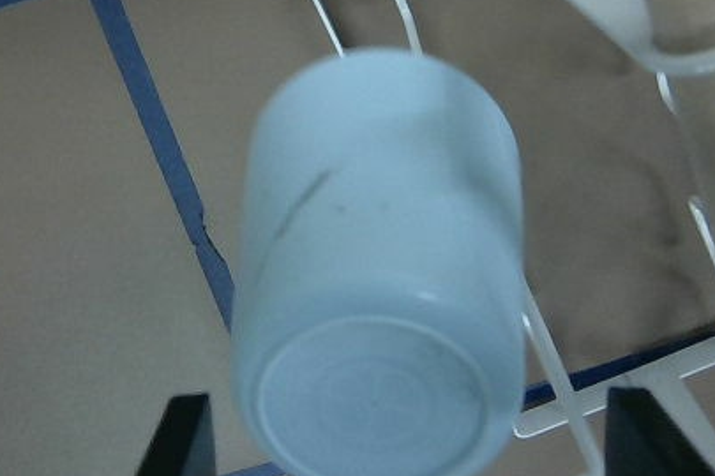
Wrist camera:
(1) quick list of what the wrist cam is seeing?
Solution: Pale blue cup, white rack, blue tape, brown surface, dark gripper tips
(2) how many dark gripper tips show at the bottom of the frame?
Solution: There are two dark gripper tips.
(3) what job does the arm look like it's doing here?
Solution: Handling an upturned cup at a drying rack
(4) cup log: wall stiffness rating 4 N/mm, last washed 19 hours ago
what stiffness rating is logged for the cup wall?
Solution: The cup wall's stiffness rating is logged as 4 N/mm.
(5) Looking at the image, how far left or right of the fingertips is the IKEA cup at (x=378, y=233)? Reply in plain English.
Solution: 5mm left, more or less.
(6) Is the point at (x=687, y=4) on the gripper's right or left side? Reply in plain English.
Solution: Should be right.
